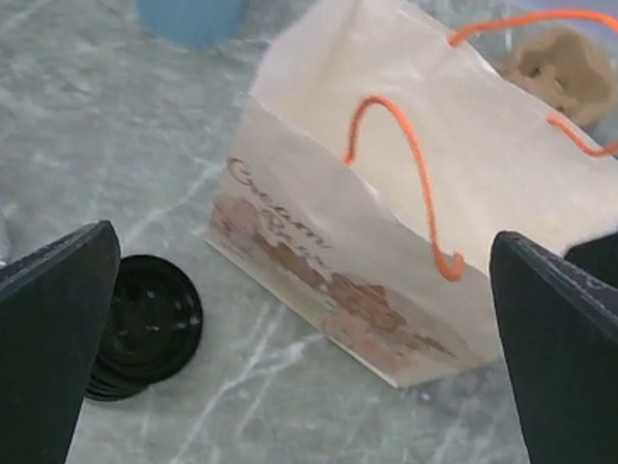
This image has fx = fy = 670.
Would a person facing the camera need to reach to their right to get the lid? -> Yes.
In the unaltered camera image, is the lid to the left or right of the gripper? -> Left.
